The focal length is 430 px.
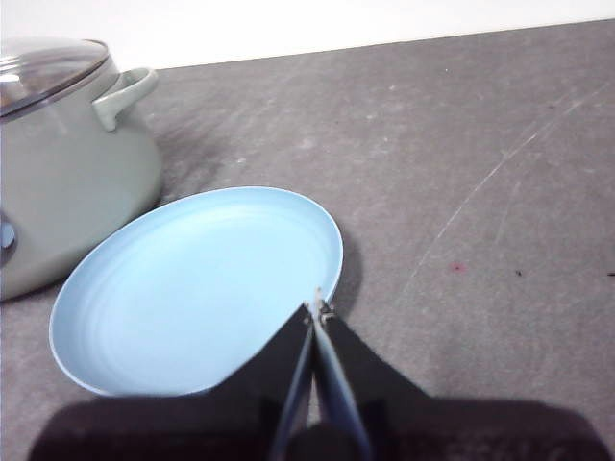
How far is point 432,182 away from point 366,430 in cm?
32.7

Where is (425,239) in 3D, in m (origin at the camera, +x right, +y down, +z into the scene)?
(0.081, 0.008, 0.318)

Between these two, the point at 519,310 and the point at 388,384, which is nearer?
the point at 388,384

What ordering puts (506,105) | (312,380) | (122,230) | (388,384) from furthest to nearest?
(506,105) → (122,230) → (312,380) → (388,384)

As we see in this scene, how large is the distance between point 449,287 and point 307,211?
0.404 ft

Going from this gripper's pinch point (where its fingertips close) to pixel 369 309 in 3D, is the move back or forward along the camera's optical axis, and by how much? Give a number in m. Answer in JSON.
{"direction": "forward", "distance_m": 0.140}

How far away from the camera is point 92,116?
1.053 feet

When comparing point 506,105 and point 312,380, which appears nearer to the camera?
point 312,380

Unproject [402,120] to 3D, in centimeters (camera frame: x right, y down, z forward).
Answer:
(9.6, -12.0, 47.9)

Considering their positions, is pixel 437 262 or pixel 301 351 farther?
pixel 437 262

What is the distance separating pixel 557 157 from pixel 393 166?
0.137 metres

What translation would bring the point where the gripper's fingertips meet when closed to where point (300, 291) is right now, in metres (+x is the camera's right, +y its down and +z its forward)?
(-0.010, 0.016, 0.156)

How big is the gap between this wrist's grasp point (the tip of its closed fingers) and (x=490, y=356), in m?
0.145

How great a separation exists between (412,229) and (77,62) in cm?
33.8

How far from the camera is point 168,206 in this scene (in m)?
0.369

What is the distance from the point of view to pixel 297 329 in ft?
0.352

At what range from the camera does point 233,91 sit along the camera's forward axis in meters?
0.659

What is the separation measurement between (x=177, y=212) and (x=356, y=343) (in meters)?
0.301

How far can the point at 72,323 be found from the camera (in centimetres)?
28.9

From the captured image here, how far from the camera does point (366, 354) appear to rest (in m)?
0.096

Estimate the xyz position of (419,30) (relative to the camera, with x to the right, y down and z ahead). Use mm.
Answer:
(167, -319, 698)

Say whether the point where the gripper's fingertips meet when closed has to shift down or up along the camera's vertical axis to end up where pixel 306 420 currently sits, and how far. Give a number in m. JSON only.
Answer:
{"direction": "down", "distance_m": 0.023}

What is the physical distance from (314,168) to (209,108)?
0.266m

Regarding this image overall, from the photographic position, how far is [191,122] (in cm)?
59.0

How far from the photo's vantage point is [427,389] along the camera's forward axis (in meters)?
0.226

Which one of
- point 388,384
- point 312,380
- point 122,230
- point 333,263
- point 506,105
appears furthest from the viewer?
point 506,105

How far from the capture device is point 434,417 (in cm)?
5.5
